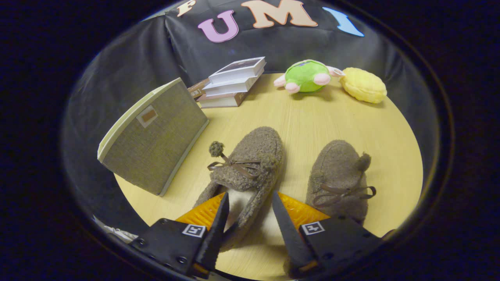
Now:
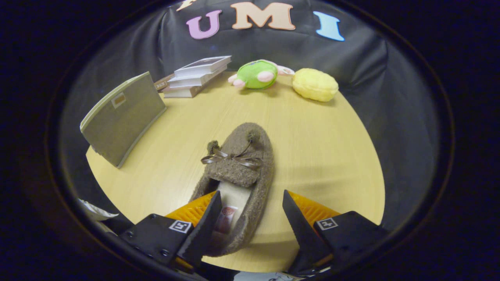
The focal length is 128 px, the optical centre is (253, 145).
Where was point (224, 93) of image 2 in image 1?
[276, 99]
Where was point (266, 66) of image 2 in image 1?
[319, 67]
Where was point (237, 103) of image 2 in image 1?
[297, 111]
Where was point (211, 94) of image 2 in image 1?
[260, 101]
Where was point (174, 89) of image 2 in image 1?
[213, 98]
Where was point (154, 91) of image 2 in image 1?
[192, 102]
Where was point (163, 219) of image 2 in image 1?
on the gripper
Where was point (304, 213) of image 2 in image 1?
on the gripper
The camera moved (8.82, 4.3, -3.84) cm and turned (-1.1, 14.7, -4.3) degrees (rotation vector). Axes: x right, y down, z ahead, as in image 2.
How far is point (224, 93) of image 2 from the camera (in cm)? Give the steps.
Same point in image 1: (276, 99)
Lens distortion: too large to triangulate
Depth ≈ 40.9 cm
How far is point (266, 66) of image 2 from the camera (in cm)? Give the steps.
Same point in image 1: (319, 67)
Lens distortion: too large to triangulate
Depth ≈ 33.3 cm
